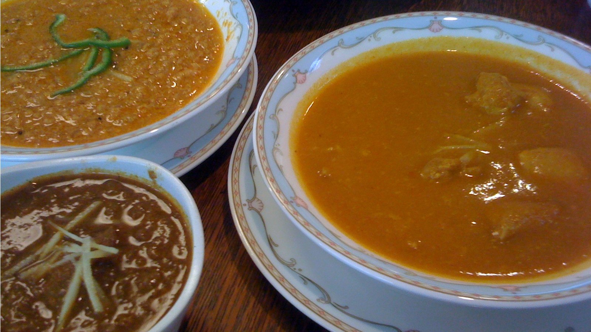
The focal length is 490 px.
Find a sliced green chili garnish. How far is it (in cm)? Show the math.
Pixel: (85, 41)
Edge pixels: (49, 30), (126, 47)
Apparent size = √((126 - 49)² + (47 - 30)²) = 79 px
Real size ≈ 4.9 cm
Distance from the camera = focal length · real size / apparent size = 490 · 4.9 / 79 = 30.4 cm
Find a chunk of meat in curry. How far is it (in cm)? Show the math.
Pixel: (518, 216)
Edge pixels: (490, 220), (559, 210)
Apparent size = √((559 - 490)² + (220 - 210)²) = 70 px
Real size ≈ 3.1 cm
Distance from the camera = focal length · real size / apparent size = 490 · 3.1 / 70 = 21.7 cm
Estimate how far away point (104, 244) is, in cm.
18.0
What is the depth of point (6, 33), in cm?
32.4
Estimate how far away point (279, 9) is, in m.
0.37
